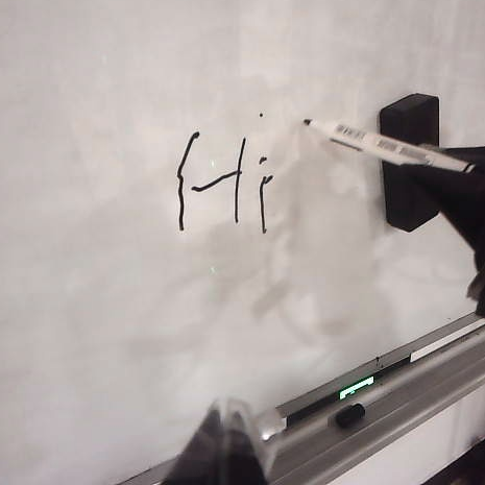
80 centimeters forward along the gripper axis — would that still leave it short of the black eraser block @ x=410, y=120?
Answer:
Nope.
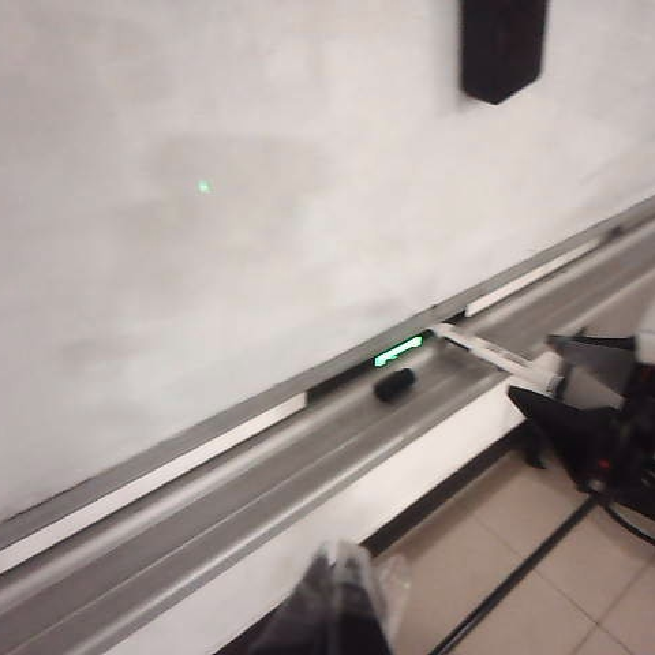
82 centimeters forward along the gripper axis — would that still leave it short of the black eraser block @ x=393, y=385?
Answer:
Nope.
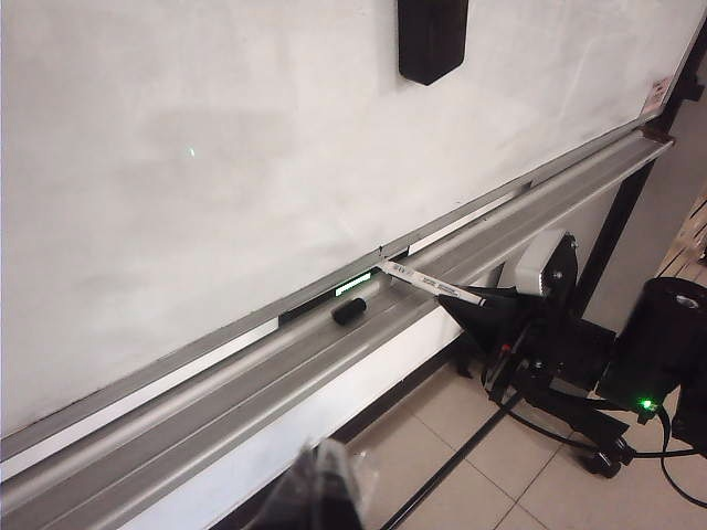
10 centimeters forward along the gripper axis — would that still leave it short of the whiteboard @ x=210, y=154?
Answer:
Yep.
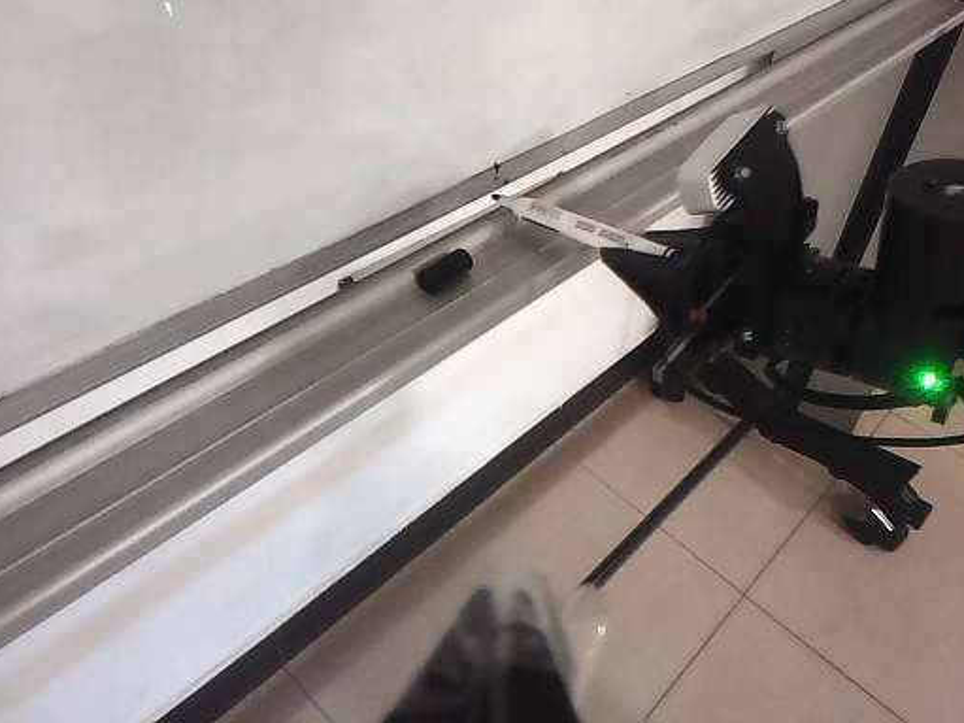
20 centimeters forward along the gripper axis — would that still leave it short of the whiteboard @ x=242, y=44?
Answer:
Yep.
